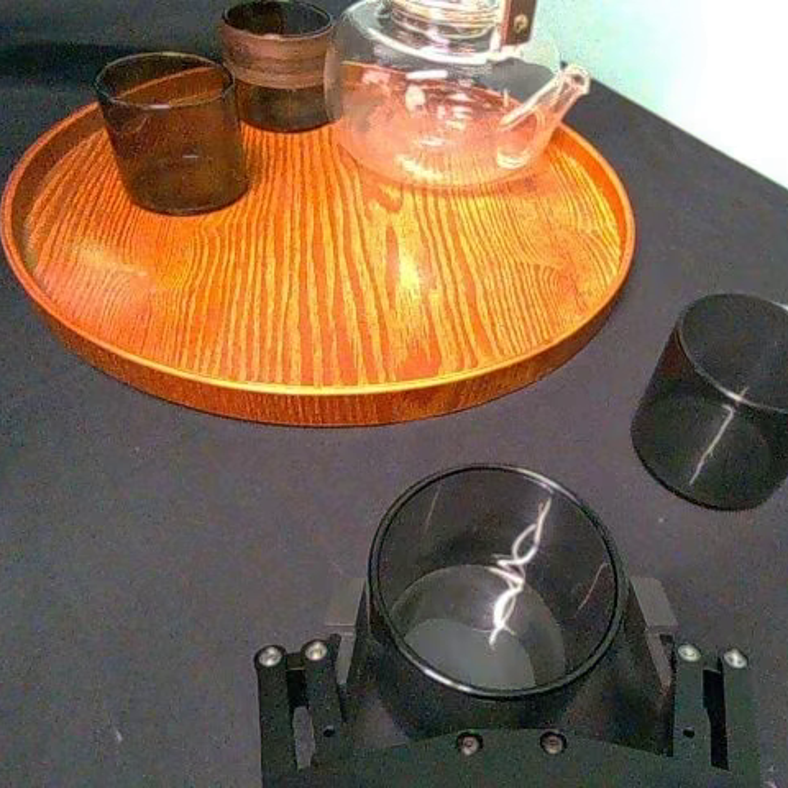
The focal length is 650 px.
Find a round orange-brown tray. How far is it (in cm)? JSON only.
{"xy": [345, 296], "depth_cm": 31.3}
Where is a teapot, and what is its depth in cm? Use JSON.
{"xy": [447, 97], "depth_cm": 34.4}
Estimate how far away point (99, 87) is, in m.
0.30
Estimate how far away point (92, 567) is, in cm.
21.1
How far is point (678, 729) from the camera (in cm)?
14.0
